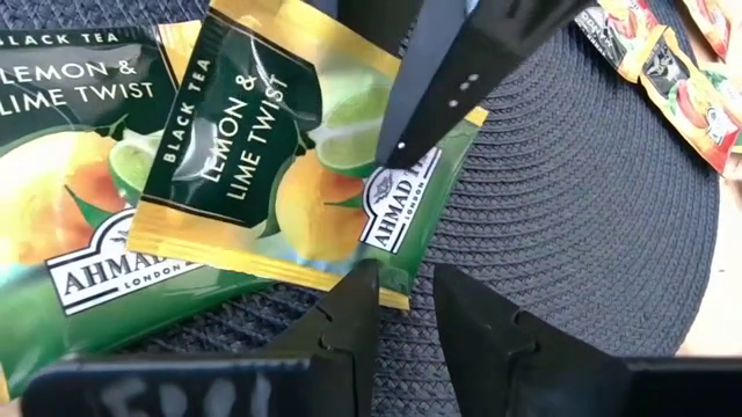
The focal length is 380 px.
How far do the fingertips need to slide left or right to match up with the yellow-green tea sachet located at column 271, row 203?
a: right: 3.6 cm
b: left: 3.6 cm
b
Gripper-frame vertical error to the yellow-green tea sachet located at column 271, row 203?
a: up: 2.5 cm
b: down: 2.5 cm
a
